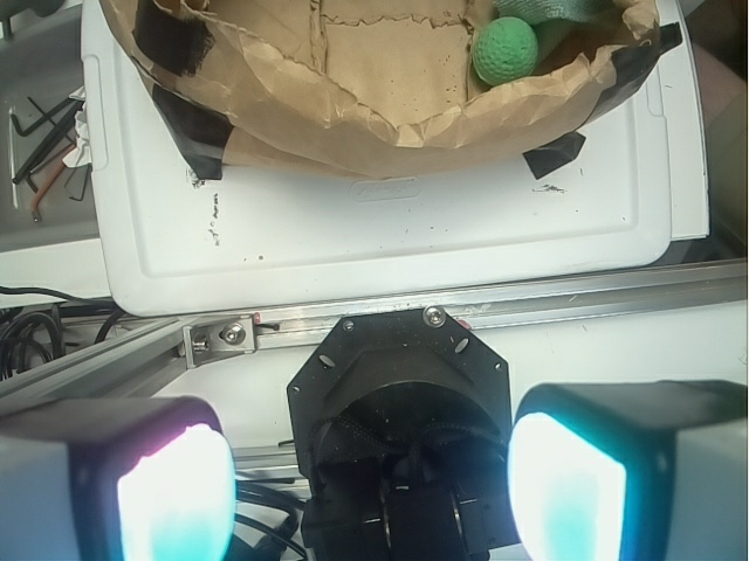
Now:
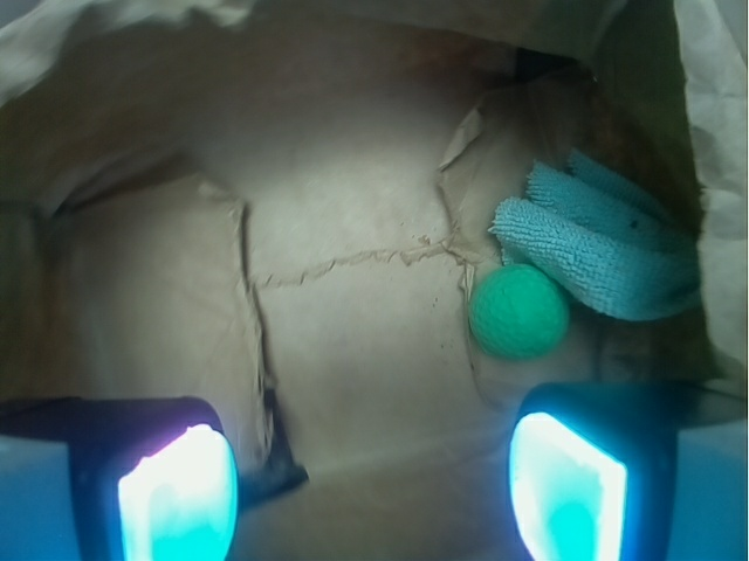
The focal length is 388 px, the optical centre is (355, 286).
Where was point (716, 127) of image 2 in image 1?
out of view
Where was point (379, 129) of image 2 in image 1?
out of view
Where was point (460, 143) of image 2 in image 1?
out of view
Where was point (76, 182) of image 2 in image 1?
out of view
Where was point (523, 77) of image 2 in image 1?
out of view
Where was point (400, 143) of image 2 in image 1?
out of view
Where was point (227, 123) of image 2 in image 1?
out of view
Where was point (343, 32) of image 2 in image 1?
out of view
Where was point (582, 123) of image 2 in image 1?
out of view
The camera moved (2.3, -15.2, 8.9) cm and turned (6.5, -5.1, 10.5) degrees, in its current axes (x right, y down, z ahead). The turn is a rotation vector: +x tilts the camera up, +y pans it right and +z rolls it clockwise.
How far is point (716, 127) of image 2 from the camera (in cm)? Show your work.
In image 1: out of view, so can't triangulate
Depth ~ 7.2 cm
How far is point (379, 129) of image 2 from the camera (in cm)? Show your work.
In image 1: out of view, so can't triangulate
Depth ~ 18.8 cm
